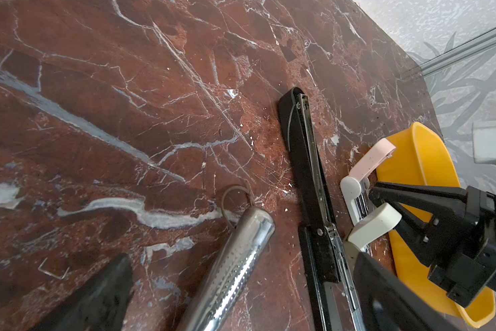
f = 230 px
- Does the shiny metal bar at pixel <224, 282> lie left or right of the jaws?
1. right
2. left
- 2
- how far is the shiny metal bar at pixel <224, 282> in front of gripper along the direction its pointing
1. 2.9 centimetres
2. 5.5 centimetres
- 1
